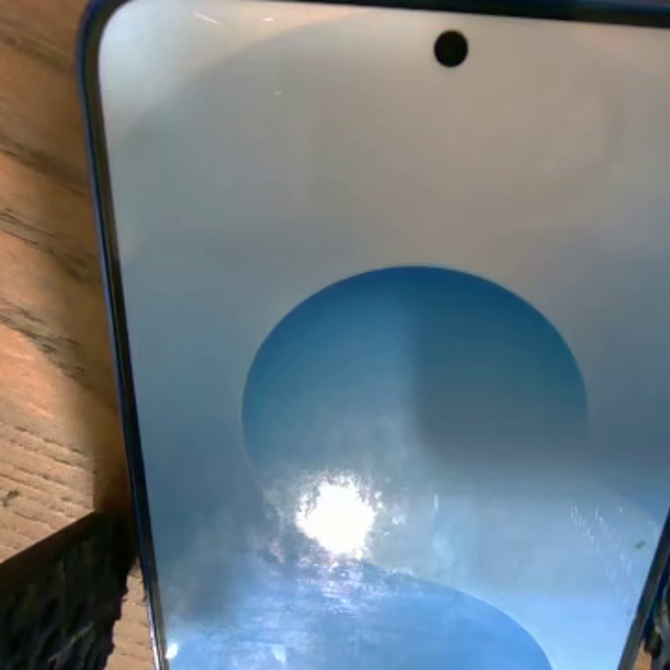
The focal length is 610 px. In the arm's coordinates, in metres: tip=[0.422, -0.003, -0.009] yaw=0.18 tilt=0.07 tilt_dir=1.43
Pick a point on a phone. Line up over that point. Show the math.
Phone: at (391, 605)
Spot straight below the gripper: (380, 549)
Offset right in the image ≈ 0.001 m
Offset up in the image ≈ -0.003 m
Image right, in the arm's axes = (cos(yaw), sin(yaw)) = (cos(0.18), sin(0.18)) = (0.984, 0.179)
Image up, in the arm's axes = (-sin(yaw), cos(yaw)) = (-0.179, 0.984)
Move = offset right · image right + offset up · image up = 0.001 · (0.984, 0.179) + (-0.003) · (-0.179, 0.984) = (0.002, -0.003) m
Goal = tip + move = (0.422, -0.003) + (0.002, -0.003) = (0.424, -0.006) m
Distance to move = √(0.002² + (-0.003)²) = 0.004 m
Already lined up (within 0.02 m)? 0.004 < 0.02, so yes
